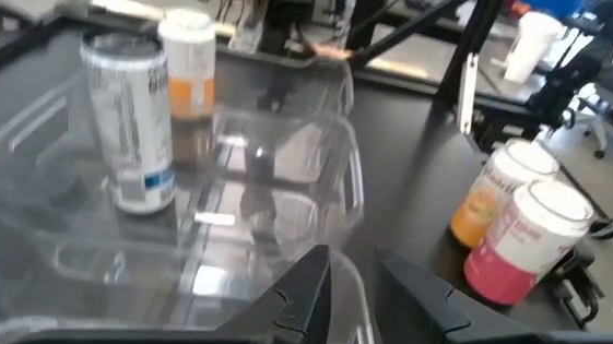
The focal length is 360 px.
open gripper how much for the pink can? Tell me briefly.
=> Approximately 0.061 metres.
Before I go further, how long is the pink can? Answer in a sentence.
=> I'd put the pink can at 0.127 metres.
